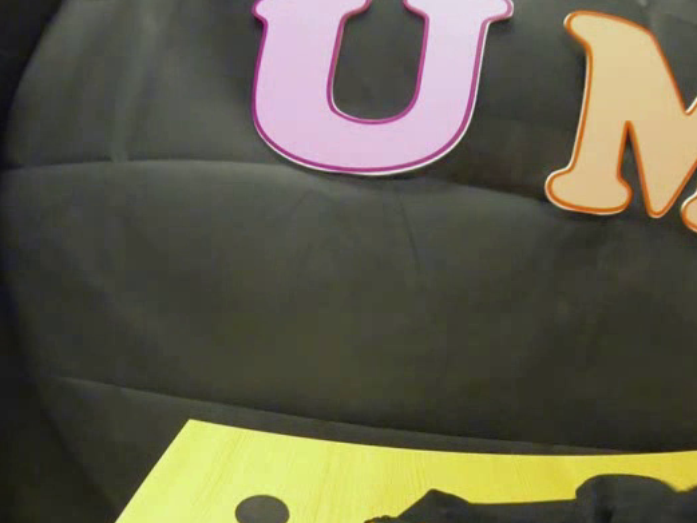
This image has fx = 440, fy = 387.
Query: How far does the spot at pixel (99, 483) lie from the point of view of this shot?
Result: 59.0cm
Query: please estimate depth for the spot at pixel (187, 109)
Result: 47.2cm
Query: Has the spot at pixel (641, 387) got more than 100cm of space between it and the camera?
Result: nope
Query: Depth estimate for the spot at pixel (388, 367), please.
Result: 49.4cm
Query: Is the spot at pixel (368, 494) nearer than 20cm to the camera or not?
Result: nope
